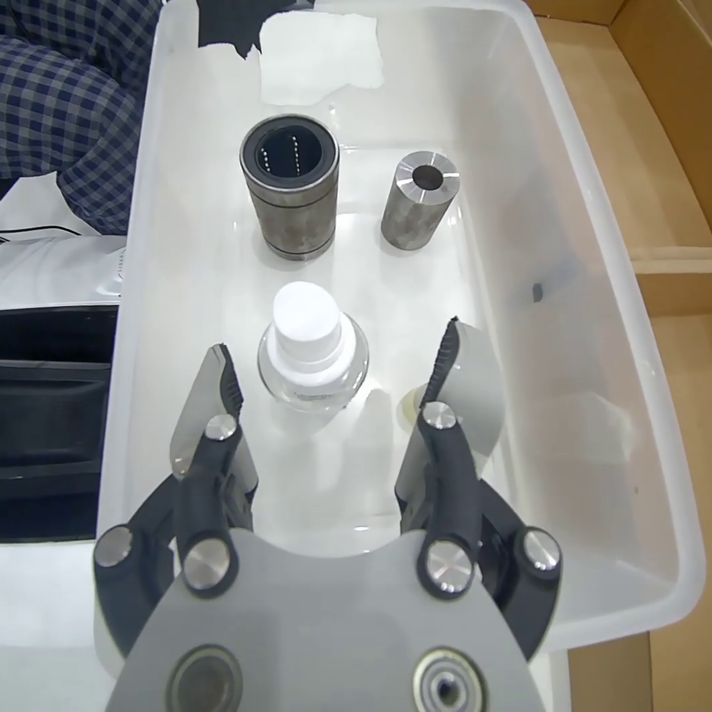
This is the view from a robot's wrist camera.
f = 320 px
[request] Not the length, the width: how wide is the black bore at 290,197?
[reply] It measures about 4.7 cm.
[request] How far off is the black bore at 290,197 from whoever took this picture?
[reply] About 16.0 cm.
[request] Report the longest visible dimension of the black bore at 290,197.
[reply] It's 8.1 cm long.
